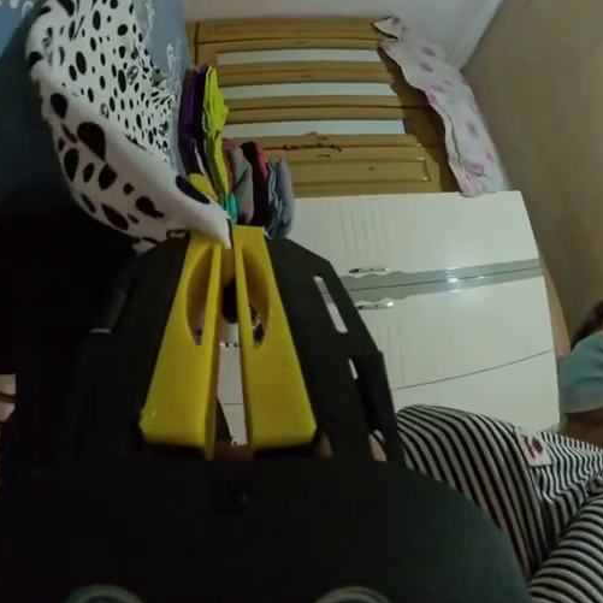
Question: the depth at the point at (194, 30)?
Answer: 2126 mm

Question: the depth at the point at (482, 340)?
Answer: 1951 mm

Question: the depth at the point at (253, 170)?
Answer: 1505 mm

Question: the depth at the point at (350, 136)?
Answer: 2145 mm

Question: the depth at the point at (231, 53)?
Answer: 2176 mm

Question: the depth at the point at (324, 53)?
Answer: 2274 mm

